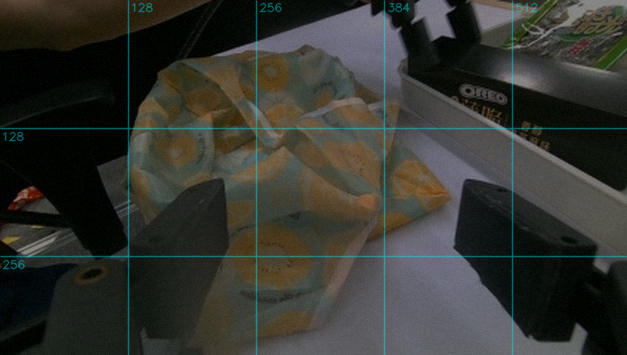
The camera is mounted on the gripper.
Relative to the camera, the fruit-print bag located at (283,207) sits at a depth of 6.2 in.
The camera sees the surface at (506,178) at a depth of 9.4 in.
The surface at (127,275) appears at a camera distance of 2.5 in.
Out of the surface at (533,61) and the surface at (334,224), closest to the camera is the surface at (334,224).
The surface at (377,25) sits 20.8 in from the camera.
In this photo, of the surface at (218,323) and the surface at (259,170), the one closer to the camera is the surface at (259,170).
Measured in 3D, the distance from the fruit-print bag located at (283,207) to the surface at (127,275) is 3.8 in.
